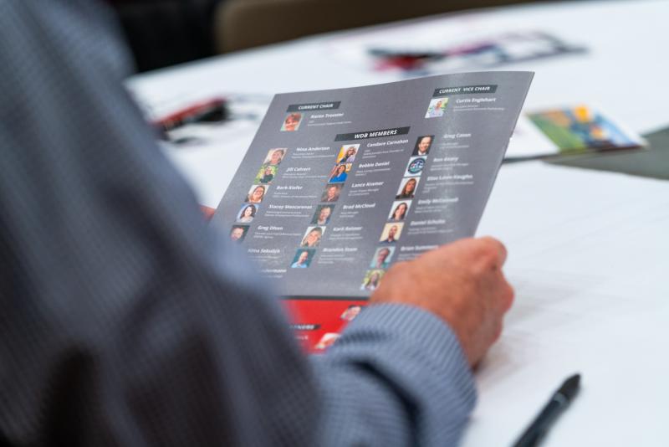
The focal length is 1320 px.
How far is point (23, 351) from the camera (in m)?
0.746
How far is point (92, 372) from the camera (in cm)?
73.9
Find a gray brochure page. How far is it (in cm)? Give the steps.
Pixel: (370, 177)
Endpoints: (234, 240), (525, 95)
Apparent span = √((525 − 234)² + (240 − 95)²) = 325 px
Physical span ≈ 26.0 cm
Distance from the camera = focal length × physical span / apparent span = 1320 × 26.0 / 325 = 105.6 cm
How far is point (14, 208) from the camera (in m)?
0.735
